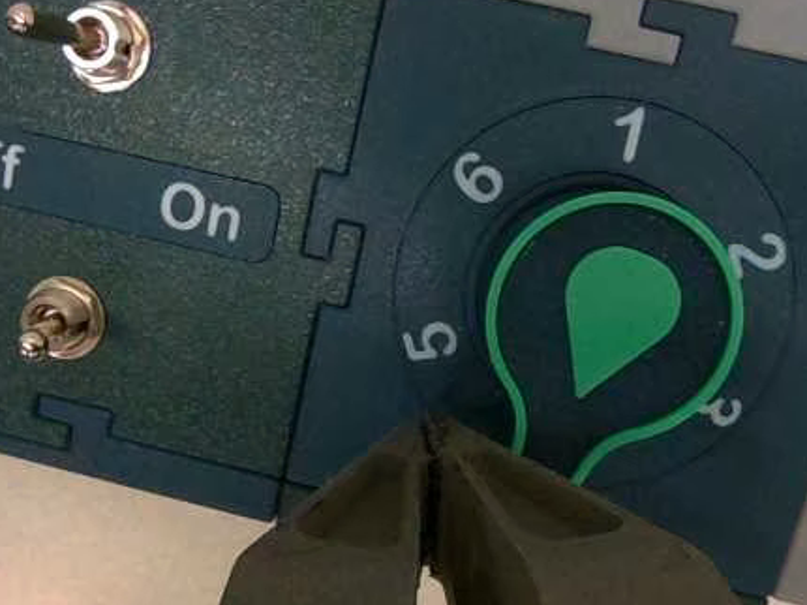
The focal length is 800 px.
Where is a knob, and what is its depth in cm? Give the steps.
Pixel: (622, 320)
Opposite edges: (491, 360), (741, 294)
Size in pixels = √((741 − 491)² + (360 − 294)²) = 259 px
Real size ≈ 4.1 cm
Distance = focal length × real size ÷ size in pixels = 800 × 4.1 ÷ 259 = 12.7 cm
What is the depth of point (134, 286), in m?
0.159
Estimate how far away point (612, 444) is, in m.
0.135
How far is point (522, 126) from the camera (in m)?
0.147
